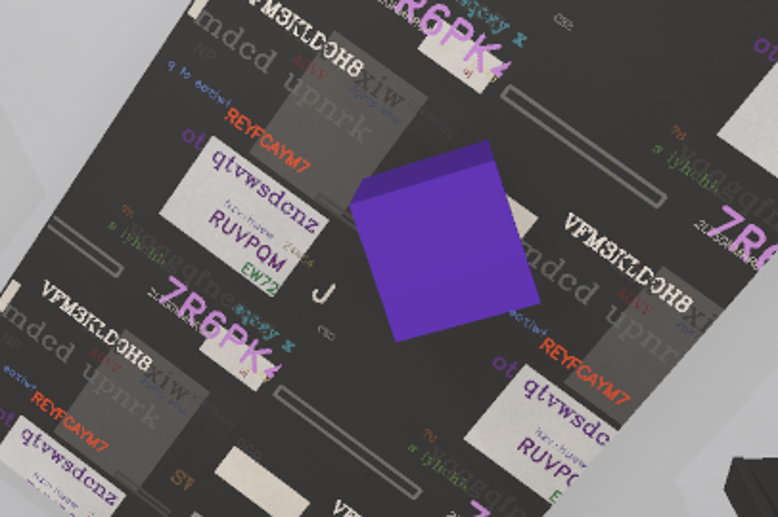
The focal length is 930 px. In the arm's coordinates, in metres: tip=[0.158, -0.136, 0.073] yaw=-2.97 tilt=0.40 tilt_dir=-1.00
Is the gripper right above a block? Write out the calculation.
Block: pixel (443, 242)
Where the gripper would land: (378, 244)
Error right in the picture ≈ 0.015 m
Error up in the picture ≈ 0.008 m
Picture right, in the arm's axes = (cos(yaw), sin(yaw)) = (cos(-2.97), sin(-2.97)) = (-0.985, -0.171)
Picture up, in the arm's axes = (-sin(yaw), cos(yaw)) = (0.171, -0.985)
Move = error right · picture right + error up · picture up = 0.015 · (-0.985, -0.171) + 0.008 · (0.171, -0.985) = (-0.013, -0.010) m
Goal = tip + move = (0.158, -0.136) + (-0.013, -0.010) = (0.145, -0.146) m
Distance to move = √((-0.013)² + (-0.010)²) = 0.016 m
Lined up (within 0.02 m)? 0.016 < 0.02, so yes
